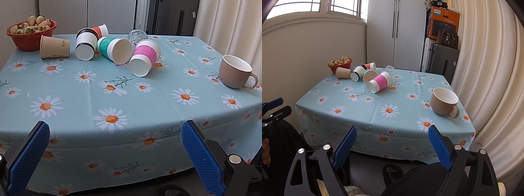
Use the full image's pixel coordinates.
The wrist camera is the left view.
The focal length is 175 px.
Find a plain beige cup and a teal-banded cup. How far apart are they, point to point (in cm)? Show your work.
Plain beige cup: pixel (54, 51), depth ≈ 48.0 cm
Teal-banded cup: pixel (115, 49), depth ≈ 46.6 cm
Gap across the image ≈ 17.5 cm
Depth gap = 48.0 - 46.6 = 1.4 cm
Straight-line distance = sqrt(gap across the image^2 + depth gap^2) = sqrt(17.5^2 + 1.4^2) = 17.6 cm
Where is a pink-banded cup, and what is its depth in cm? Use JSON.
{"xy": [144, 58], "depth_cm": 42.3}
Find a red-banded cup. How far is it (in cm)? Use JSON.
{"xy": [102, 30], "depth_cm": 57.1}
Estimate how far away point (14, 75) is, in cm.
41.0
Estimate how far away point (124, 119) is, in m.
0.315
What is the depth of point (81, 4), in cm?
166.9
